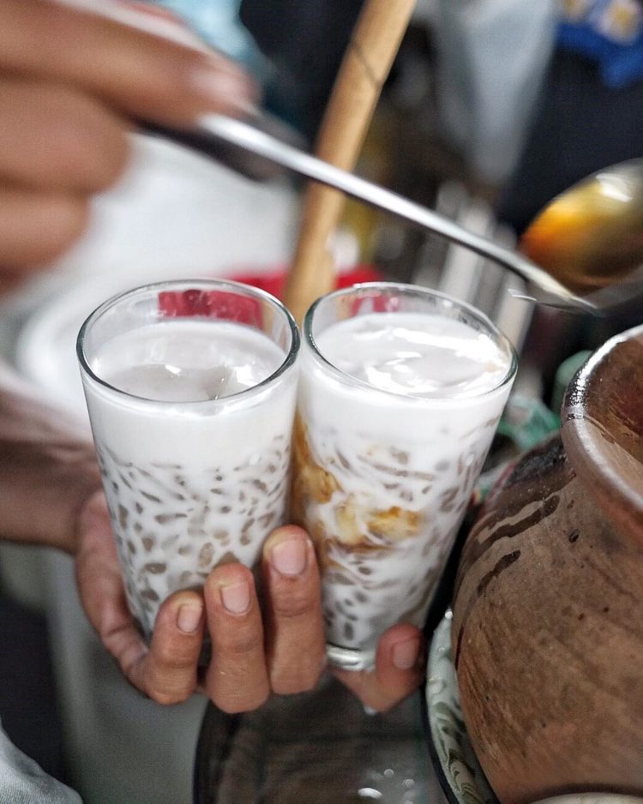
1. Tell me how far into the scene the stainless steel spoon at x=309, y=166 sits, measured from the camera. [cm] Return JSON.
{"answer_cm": 35.3}
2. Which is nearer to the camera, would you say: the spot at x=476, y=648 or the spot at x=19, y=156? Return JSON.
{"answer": "spot at x=476, y=648"}
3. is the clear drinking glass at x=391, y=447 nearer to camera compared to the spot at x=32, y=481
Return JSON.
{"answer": true}
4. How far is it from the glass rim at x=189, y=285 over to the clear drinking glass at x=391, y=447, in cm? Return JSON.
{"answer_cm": 8.7}
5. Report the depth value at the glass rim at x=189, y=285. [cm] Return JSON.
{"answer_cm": 36.9}
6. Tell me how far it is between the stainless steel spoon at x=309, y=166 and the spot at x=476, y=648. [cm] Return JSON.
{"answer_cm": 15.3}
